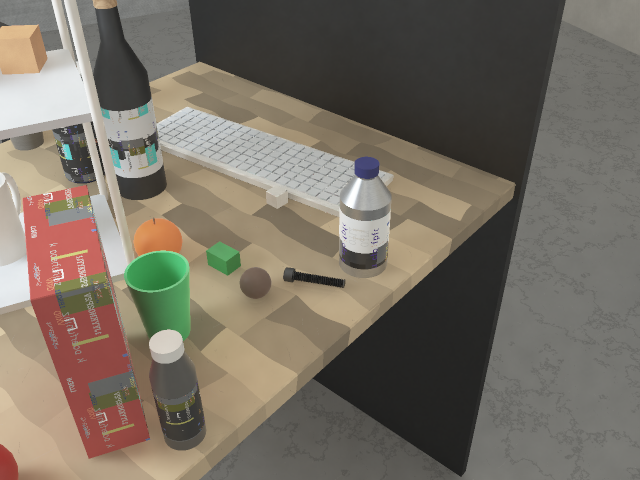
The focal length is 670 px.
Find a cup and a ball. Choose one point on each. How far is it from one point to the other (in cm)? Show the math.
Cup: pixel (165, 301), depth ≈ 73.6 cm
Ball: pixel (255, 282), depth ≈ 82.7 cm
Gap across the image ≈ 9.1 cm
Depth gap = 82.7 - 73.6 = 9.1 cm
Distance = sqrt(gap across the image^2 + depth gap^2) = sqrt(9.1^2 + 9.1^2) = 12.9 cm
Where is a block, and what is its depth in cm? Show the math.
Location: (21, 49)
Edges: (22, 25), (24, 73)
Size in the image = sqrt((24 - 22)^2 + (73 - 25)^2) = 48 px
Physical size ≈ 5.8 cm
Distance = focal length * physical size / size in the image = 670 * 5.8 / 48 = 81.0 cm
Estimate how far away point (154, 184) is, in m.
1.027
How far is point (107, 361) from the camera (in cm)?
60.6
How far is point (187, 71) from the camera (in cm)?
140.5
